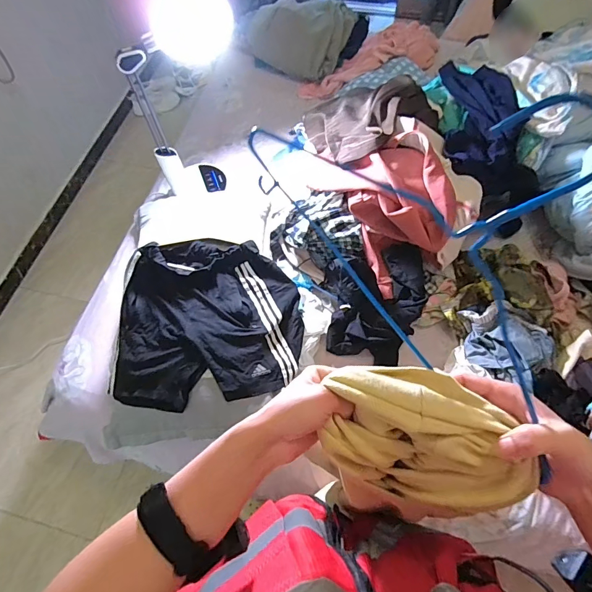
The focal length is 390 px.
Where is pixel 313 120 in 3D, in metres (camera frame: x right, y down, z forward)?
(0.054, -0.542, 1.188)

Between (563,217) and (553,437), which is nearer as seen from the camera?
(553,437)

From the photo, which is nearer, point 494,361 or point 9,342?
point 494,361

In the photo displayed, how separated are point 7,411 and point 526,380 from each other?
1.649 meters

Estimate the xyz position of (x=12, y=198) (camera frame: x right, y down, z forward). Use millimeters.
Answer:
(-1127, -387, 1531)

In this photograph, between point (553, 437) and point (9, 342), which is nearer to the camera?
point (553, 437)

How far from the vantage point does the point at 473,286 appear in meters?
0.980

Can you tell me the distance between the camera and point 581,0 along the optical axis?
1.354 m

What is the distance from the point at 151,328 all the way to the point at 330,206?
53.7cm

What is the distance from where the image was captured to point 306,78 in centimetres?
140.1

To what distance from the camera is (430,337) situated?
3.351 feet

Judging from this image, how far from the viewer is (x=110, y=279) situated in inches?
44.06

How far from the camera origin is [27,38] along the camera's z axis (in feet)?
4.733

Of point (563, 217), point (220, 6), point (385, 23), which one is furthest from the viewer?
point (385, 23)

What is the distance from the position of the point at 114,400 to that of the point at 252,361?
1.125ft

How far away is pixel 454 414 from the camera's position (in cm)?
30.6

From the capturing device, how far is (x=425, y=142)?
88.8 centimetres

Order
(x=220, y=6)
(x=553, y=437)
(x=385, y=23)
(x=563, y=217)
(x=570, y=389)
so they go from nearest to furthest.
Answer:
(x=553, y=437) → (x=570, y=389) → (x=563, y=217) → (x=220, y=6) → (x=385, y=23)

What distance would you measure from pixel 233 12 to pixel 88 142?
1.148m

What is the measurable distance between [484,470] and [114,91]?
2.086m

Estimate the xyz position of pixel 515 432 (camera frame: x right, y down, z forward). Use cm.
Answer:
(16.2, 10.1, 28.5)

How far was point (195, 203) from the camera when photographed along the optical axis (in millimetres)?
1164

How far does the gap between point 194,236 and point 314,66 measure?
822mm
